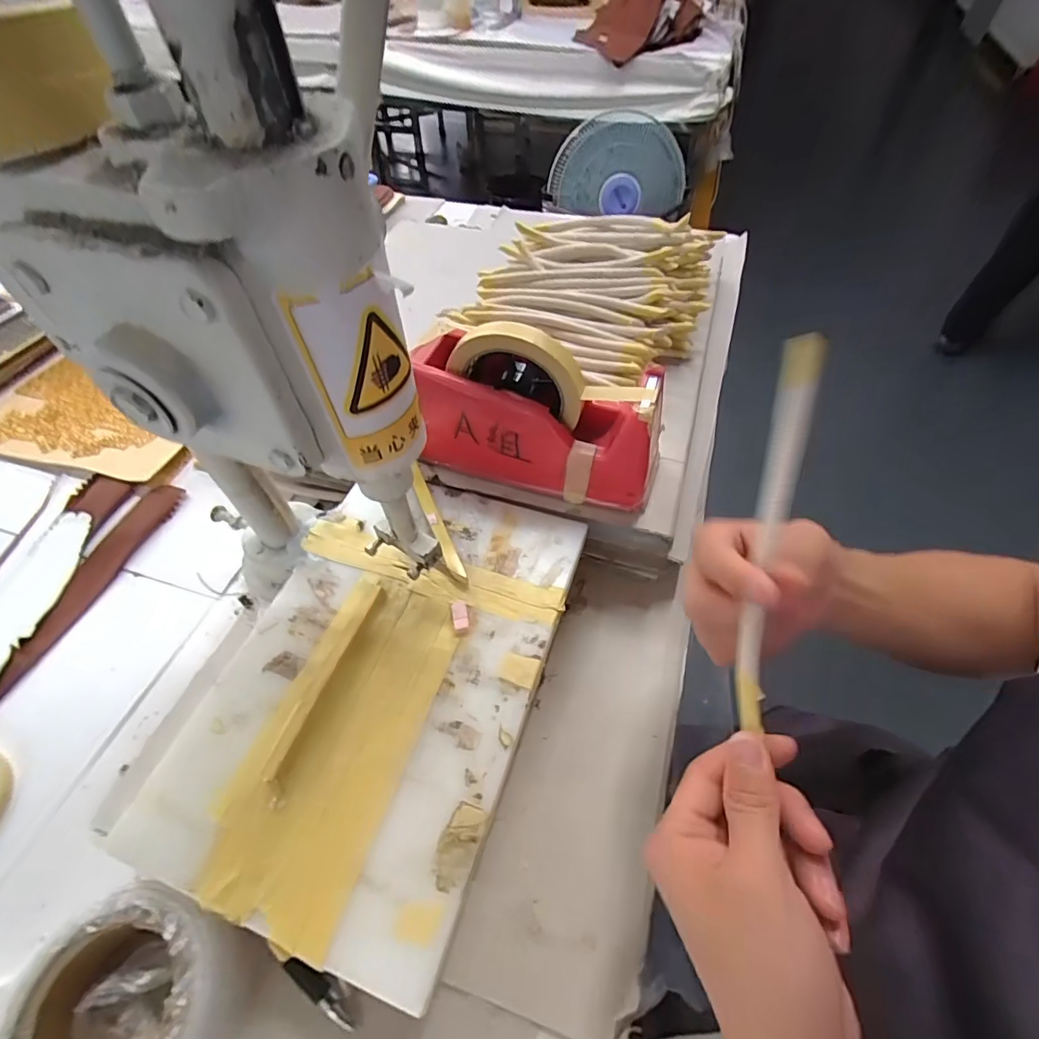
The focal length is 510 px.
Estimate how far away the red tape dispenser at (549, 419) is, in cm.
38.5
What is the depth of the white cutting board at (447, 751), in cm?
33.8
